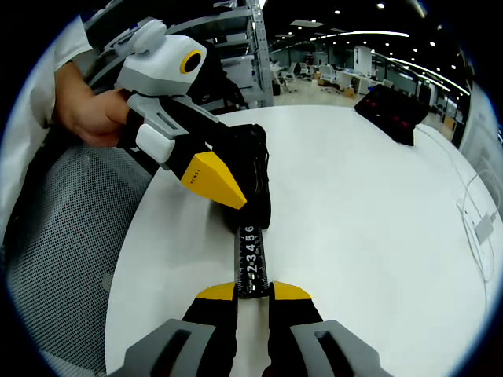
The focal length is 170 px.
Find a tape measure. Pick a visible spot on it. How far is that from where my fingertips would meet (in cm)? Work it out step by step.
Where the fingertips would meet: at (258, 275), depth ≈ 12.5 cm
Tape measure: at (252, 282), depth ≈ 10.9 cm
Forward = object depth - fingertip depth = 10.9 - 12.5 = -1.6 cm
Right of the fingertips ≈ -0.5 cm
Down from the fingertips ≈ -0.2 cm
Distance = √(forward² + right² + down²) = √((-1.6)² + (-0.5)² + (-0.2)²) = 1.7 cm
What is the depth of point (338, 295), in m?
0.11
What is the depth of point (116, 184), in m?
0.22
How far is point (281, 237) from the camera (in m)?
0.16
